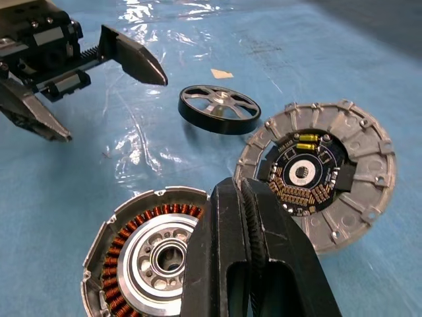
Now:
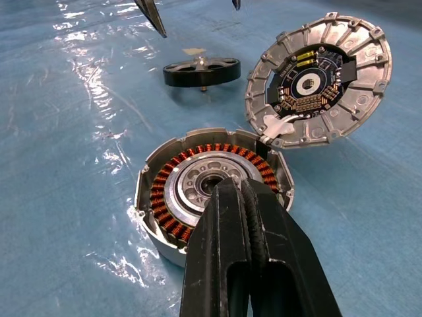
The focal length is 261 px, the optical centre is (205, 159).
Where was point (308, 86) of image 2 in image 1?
[301, 175]
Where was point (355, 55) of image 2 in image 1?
[356, 161]
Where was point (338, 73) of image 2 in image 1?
[335, 173]
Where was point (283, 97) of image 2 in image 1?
[274, 176]
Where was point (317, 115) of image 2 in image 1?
[299, 214]
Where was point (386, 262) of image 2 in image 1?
out of view
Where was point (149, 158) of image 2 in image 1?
[119, 209]
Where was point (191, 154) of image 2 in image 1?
[164, 212]
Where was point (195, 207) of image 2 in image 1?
[142, 281]
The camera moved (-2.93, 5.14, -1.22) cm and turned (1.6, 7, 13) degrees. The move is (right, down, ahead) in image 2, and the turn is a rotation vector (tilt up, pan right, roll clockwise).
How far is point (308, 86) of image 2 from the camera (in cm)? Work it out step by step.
Match in image 1: (301, 175)
Lens distortion: small
Corrected for the turn = (301, 175) rotated by (-1.6, -7, -13) degrees = (268, 164)
Disparity in y = 164 - 86 = 78 px
Pixels from centre = 164 - 159 = 5 px
Depth = (focal length * move down - pixels from centre * move ahead) / disparity = (261 * 5.14 - 5 * (-1.22)) / 78 = (1341.54 - (-6.1)) / 78 = 1347.64 / 78 = 17.3 cm
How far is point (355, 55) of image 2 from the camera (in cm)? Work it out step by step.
Match in image 1: (356, 161)
Lens distortion: small
Corrected for the turn = (356, 161) rotated by (-1.6, -7, -13) degrees = (314, 139)
Disparity in y = 139 - 55 = 84 px
Pixels from centre = 139 - 159 = -20 px
Depth = (focal length * move down - pixels from centre * move ahead) / disparity = (261 * 5.14 - (-20) * (-1.22)) / 84 = (1341.54 - 24.4) / 84 = 1317.14 / 84 = 15.7 cm
